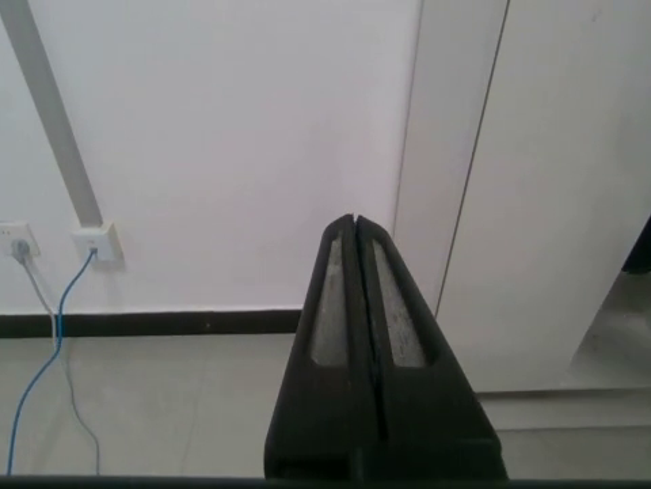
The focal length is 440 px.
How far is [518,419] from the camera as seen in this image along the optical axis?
0.758 meters

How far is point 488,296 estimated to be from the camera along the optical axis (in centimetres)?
53.9

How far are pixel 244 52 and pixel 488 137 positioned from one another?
1.121 feet

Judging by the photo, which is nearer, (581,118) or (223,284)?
(581,118)

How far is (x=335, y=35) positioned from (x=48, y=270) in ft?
1.966

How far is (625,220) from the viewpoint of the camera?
19.12 inches

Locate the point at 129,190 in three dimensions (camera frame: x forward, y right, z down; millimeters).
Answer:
(667, -300, -82)

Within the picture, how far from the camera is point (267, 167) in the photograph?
2.183ft

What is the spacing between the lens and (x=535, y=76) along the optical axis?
1.249 ft

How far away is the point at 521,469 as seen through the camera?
700 millimetres

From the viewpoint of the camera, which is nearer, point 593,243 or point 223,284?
point 593,243

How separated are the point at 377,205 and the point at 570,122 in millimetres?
340

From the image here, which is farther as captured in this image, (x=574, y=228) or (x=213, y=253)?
(x=213, y=253)

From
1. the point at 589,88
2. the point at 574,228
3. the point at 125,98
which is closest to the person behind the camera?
the point at 589,88

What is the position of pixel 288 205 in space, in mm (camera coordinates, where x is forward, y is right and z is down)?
(703, -60, -61)

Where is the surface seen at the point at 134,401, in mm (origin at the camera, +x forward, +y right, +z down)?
(742, -327, 269)

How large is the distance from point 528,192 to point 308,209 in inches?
13.77

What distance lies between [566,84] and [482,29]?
0.091m

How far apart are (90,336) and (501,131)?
2.535ft

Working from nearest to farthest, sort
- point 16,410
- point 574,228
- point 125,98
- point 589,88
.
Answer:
point 589,88
point 574,228
point 125,98
point 16,410

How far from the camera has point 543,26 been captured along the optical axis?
1.174ft

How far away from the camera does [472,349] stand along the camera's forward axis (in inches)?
23.67

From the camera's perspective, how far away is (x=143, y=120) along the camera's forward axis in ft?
2.002
